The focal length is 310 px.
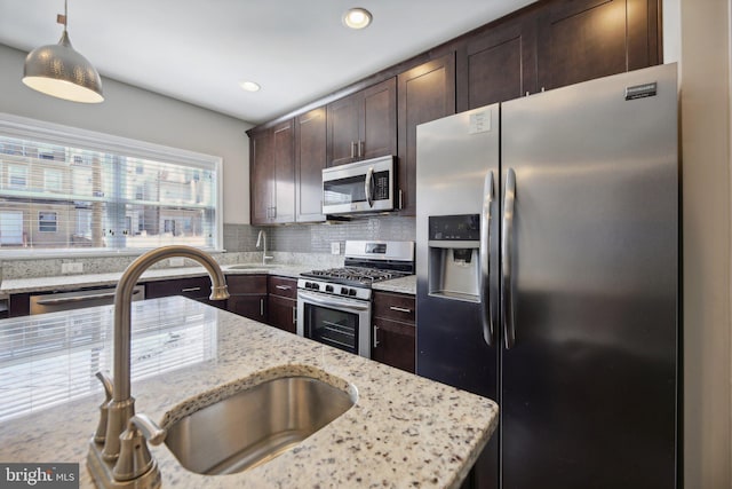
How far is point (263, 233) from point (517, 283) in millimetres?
3252

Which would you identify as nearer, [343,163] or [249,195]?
[343,163]

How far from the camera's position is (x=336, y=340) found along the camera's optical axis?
233 cm

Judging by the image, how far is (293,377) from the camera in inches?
31.4

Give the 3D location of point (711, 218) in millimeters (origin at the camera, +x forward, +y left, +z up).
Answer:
(1087, -1230, 94)

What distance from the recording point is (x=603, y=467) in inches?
45.4

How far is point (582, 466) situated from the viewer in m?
1.19

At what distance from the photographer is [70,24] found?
203 cm

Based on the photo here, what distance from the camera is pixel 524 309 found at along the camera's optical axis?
130 centimetres

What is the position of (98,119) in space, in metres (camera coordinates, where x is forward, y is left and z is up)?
(2.71, 2.37, 1.11)

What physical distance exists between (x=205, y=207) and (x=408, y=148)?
98.3 inches

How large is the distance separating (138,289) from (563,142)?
9.76ft

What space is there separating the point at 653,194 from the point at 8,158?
4.03 m

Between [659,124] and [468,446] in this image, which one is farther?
[659,124]

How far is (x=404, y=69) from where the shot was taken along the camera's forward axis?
2373 mm

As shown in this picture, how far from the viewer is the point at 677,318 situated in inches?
42.0

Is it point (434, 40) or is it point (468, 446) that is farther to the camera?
point (434, 40)

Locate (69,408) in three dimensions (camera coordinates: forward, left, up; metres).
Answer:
(0.61, 0.59, -0.33)

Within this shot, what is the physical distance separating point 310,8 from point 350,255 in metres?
1.98

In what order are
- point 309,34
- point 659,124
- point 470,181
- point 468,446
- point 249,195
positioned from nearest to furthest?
point 468,446
point 659,124
point 470,181
point 309,34
point 249,195

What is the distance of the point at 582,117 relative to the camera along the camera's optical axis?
120 centimetres

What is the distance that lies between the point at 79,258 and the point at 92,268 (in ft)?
0.41

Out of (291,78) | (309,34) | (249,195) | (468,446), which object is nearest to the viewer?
(468,446)
